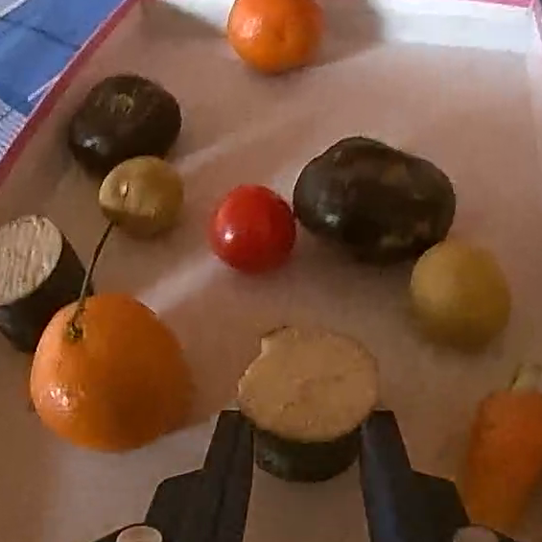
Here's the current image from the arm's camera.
Q1. Would the smaller orange seen at column 277, row 18 have to shift left in the image to move horizontally toward the stem seen at column 75, row 330?
1: yes
2: no
A1. 1

Q2. Would the centre of the photo get closer to the stem seen at column 75, row 330 if the stem seen at column 75, row 330 were nudged slightly leftward?
1: no
2: yes
A2. 1

Q3. If this scene were split into depth-ordered layers for compositing, would the layer for the stem seen at column 75, row 330 sit below the layer for the smaller orange seen at column 277, row 18?
1: no
2: yes
A3. 1

Q4. Would a depth camera at this viewpoint give the stem seen at column 75, row 330 a lesser depth reading than the smaller orange seen at column 277, row 18?
1: yes
2: no
A4. 1

Q5. Ranking the objects by how close they appear to the image's bottom edge, closest first, does the smaller orange seen at column 277, row 18 rank above the small red round fruit seen at column 250, row 222?
1: yes
2: no
A5. 2

